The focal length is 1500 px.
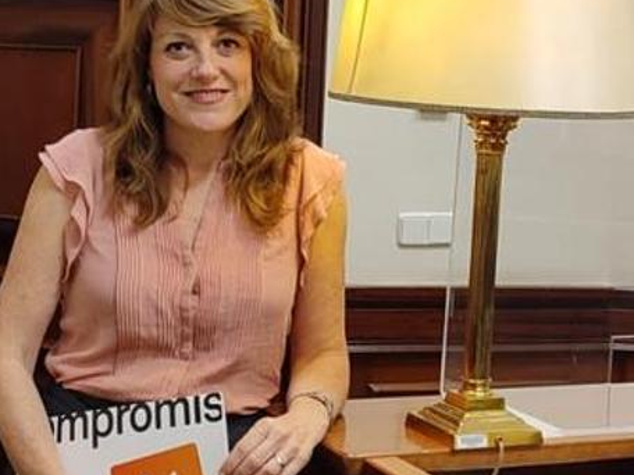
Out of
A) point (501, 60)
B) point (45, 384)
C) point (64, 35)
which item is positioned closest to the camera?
point (501, 60)

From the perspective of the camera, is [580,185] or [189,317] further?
[580,185]

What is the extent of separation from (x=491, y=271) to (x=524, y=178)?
3.30ft

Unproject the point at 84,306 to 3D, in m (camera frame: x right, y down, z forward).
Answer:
(-0.28, 0.08, 1.86)

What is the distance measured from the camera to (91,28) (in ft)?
8.66

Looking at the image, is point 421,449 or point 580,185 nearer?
point 421,449

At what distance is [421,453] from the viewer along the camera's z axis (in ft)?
5.93

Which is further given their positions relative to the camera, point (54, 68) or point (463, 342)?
point (54, 68)

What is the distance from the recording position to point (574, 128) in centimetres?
285

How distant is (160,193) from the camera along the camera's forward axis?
1869 millimetres

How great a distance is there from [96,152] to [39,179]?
0.25ft

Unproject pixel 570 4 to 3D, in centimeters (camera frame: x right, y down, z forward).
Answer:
(29, -27, 171)

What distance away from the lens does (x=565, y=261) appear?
298 cm

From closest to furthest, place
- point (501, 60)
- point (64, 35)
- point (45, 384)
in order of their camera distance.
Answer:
point (501, 60) < point (45, 384) < point (64, 35)

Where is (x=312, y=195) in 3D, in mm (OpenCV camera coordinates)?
(-6, -54, 1905)

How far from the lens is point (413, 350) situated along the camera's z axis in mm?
3246

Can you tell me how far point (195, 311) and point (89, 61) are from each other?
0.92 metres

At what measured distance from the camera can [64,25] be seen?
2670 millimetres

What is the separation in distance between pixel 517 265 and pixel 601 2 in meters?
1.27

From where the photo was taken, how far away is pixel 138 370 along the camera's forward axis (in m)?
1.86

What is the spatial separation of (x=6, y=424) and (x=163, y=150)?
0.38 metres

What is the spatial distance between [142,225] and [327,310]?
0.26 meters

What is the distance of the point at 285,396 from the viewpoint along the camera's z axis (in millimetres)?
1969
